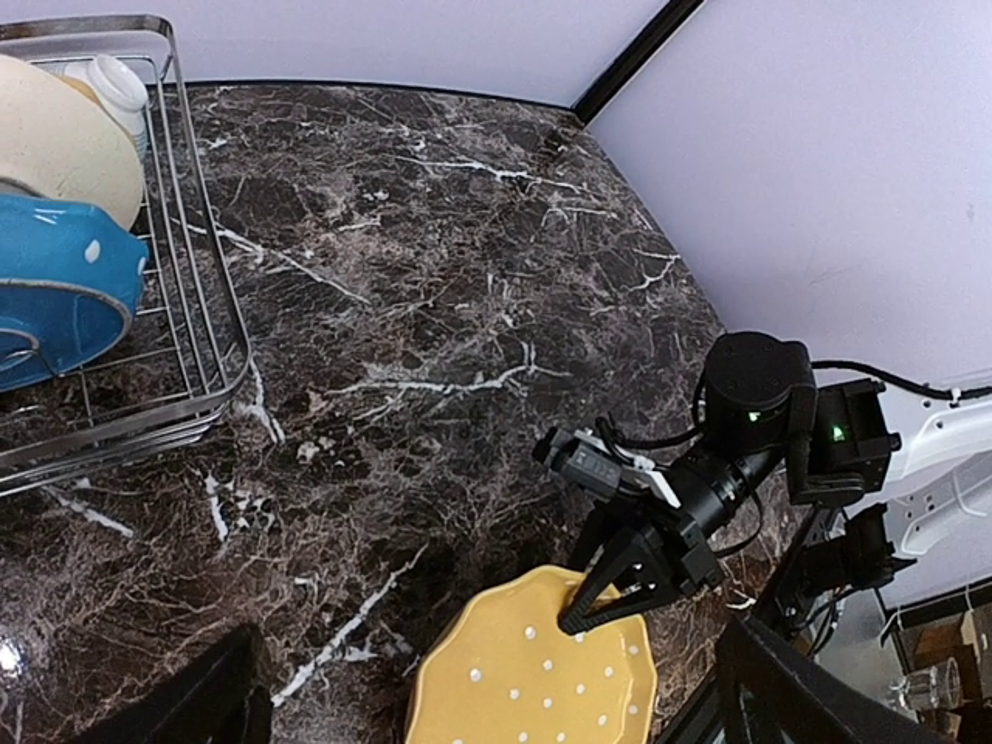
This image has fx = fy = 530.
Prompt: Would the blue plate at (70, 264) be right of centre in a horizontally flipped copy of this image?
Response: yes

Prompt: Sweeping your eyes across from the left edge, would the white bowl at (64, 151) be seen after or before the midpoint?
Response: before

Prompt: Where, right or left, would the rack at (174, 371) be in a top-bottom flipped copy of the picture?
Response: left

